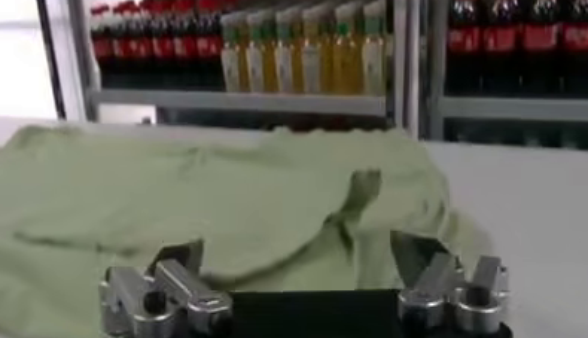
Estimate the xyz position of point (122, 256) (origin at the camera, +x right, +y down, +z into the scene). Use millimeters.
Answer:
(-119, 60, 345)

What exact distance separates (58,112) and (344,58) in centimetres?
82.3

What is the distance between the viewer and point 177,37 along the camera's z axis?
4.098 ft

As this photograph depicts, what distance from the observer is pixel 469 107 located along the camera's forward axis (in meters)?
1.00

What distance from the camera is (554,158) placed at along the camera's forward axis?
480 mm

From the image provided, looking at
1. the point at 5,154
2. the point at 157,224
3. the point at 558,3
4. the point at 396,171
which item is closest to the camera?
the point at 157,224

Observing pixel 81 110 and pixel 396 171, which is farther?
pixel 81 110

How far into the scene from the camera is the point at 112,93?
1.36 meters

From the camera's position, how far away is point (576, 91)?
0.95m

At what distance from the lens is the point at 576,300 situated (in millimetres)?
280

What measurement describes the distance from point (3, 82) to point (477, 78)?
2.42 metres

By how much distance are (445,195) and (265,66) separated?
85.1cm

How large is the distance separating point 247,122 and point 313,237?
3.711 feet

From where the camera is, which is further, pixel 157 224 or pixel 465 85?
pixel 465 85

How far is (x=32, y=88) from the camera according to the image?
8.025 ft

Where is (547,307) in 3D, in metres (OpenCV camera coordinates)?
(0.139, 0.076, 0.276)

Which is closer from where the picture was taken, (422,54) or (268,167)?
(268,167)

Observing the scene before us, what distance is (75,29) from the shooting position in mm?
2165

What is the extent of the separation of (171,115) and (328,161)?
115.7cm

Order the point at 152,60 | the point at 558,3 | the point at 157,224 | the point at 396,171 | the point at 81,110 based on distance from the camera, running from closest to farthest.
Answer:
the point at 157,224, the point at 396,171, the point at 558,3, the point at 152,60, the point at 81,110

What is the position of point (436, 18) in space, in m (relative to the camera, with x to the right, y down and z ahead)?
(0.293, -0.309, 1.000)

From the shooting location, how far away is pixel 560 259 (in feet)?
1.05

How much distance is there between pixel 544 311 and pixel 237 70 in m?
1.03
